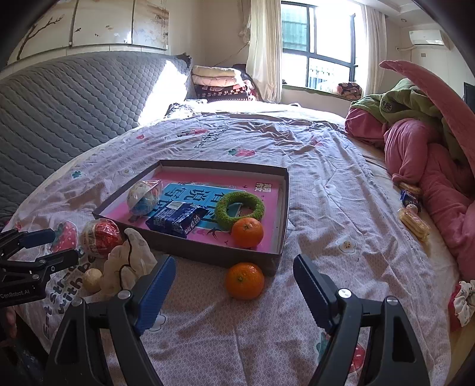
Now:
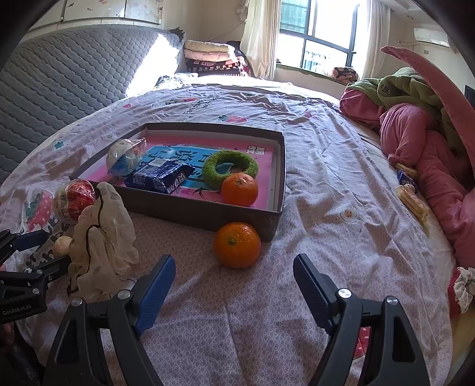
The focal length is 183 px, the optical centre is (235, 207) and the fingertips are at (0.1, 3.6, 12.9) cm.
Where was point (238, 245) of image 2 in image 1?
[245, 282]
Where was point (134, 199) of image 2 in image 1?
[156, 240]
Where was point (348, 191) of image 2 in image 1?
[349, 221]
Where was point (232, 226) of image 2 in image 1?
[240, 267]
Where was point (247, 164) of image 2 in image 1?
[254, 206]
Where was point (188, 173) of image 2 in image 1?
[202, 214]
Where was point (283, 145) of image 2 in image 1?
[288, 182]
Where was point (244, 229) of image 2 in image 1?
[250, 269]
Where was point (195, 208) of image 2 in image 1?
[209, 250]
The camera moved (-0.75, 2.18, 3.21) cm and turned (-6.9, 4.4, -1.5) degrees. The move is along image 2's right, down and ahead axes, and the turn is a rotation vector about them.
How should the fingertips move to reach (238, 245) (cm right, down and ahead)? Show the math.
Match in image 1: (245, 282)
Lens distortion: too large to triangulate
Estimated depth ≈ 13.9 cm
Right of the camera = (x - centre x) × depth / focal length = (238 - 235) × 13.9 / 183 = 0.2 cm
Down from the camera = (y - centre y) × depth / focal length = (245 - 207) × 13.9 / 183 = 2.9 cm
From the fingertips = (right, down, depth) - fingertips = (0.2, 2.9, 13.9) - (0.1, 3.6, 12.9) = (0.1, -0.7, 1.0) cm
Between the fingers? maybe
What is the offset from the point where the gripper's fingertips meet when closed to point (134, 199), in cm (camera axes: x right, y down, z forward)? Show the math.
Match in image 1: (156, 240)
Lens distortion: too large to triangulate
Estimated depth ≈ 17.6 cm
Right of the camera ≈ -10.9 cm
Down from the camera ≈ -0.9 cm
From the fingertips = (right, down, depth) - fingertips = (-10.9, -0.9, 17.6) - (0.1, 3.6, 12.9) = (-11.0, -4.5, 4.7) cm
Between the fingers? no
